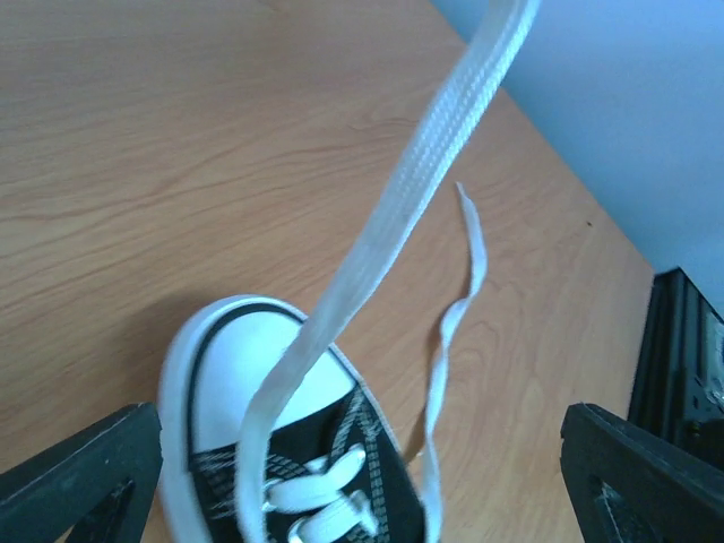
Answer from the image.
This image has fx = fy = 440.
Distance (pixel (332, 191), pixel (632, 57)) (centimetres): 47
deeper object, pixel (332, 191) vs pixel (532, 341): pixel (532, 341)
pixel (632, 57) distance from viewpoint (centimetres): 53
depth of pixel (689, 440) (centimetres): 37
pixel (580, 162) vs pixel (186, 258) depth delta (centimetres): 40
